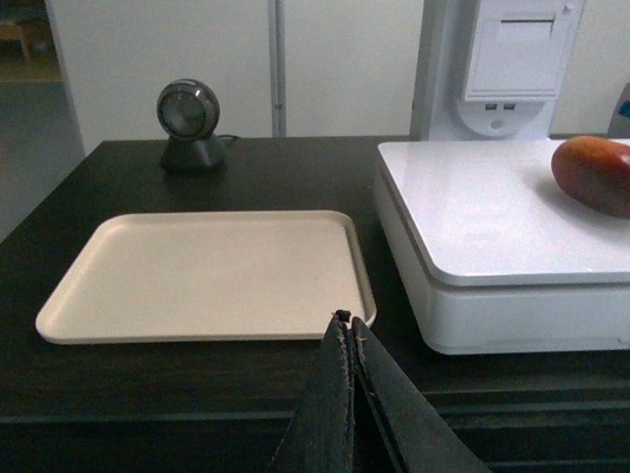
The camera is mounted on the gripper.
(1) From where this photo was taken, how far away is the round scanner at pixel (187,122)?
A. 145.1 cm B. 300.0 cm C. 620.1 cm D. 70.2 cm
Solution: D. 70.2 cm
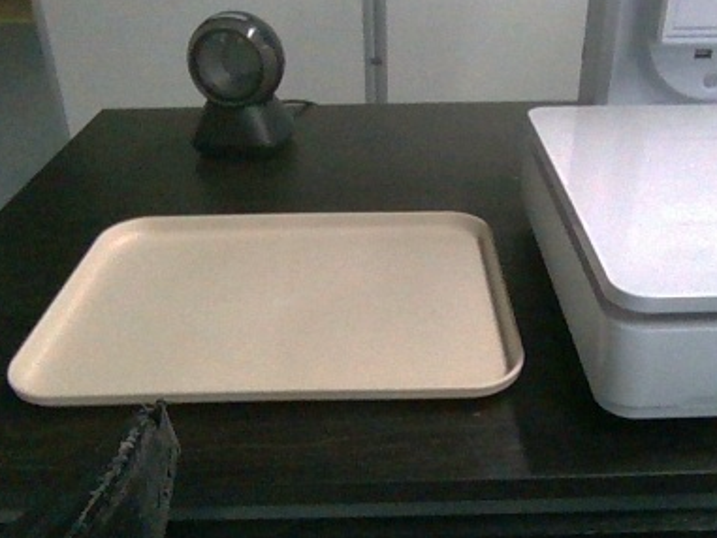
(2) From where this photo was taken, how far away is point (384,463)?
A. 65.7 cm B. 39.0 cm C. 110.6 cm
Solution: B. 39.0 cm
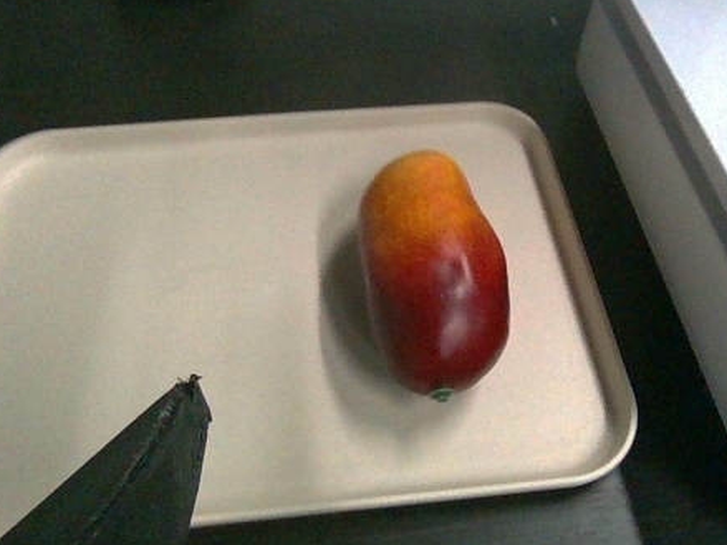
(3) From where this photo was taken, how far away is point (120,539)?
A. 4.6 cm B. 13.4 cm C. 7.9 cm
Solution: C. 7.9 cm
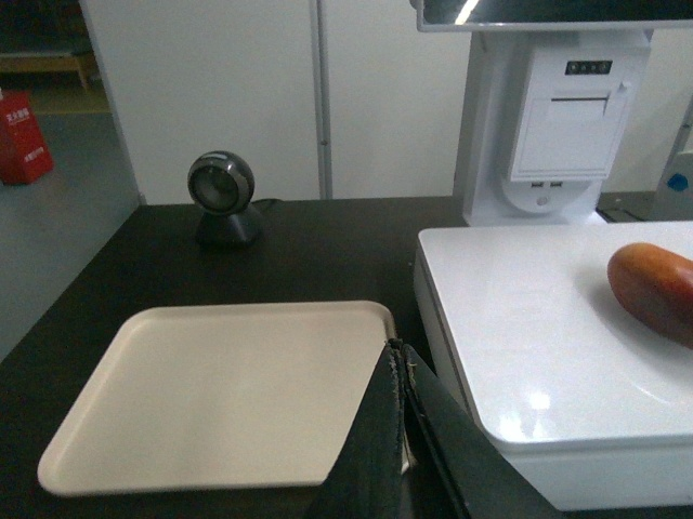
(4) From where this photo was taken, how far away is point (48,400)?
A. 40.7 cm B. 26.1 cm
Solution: A. 40.7 cm
